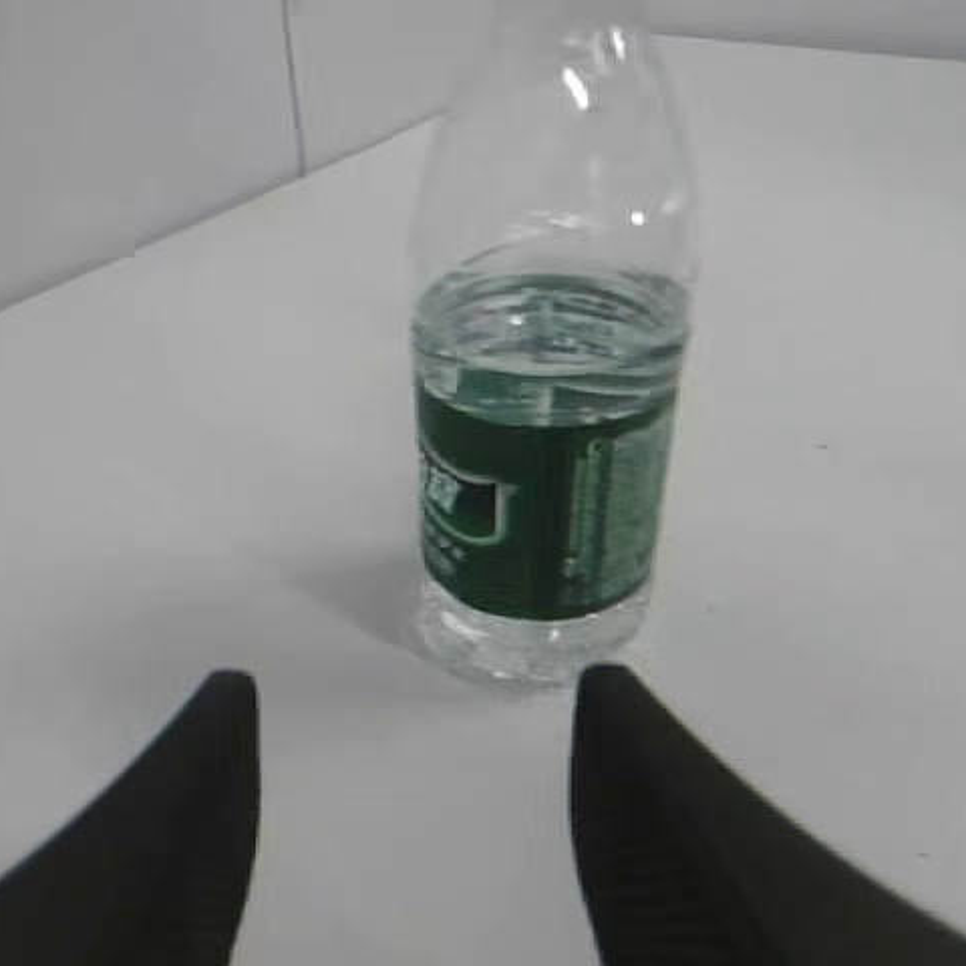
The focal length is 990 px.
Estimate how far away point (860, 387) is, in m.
0.343
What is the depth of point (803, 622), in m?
0.249
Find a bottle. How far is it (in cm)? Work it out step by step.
Pixel: (552, 403)
Edge pixels: (411, 344), (687, 344)
Size in the image = 687 - 411 = 276 px
True size ≈ 5.7 cm
Distance = focal length * true size / size in the image = 990 * 5.7 / 276 = 20.4 cm
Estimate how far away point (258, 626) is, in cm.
25.6
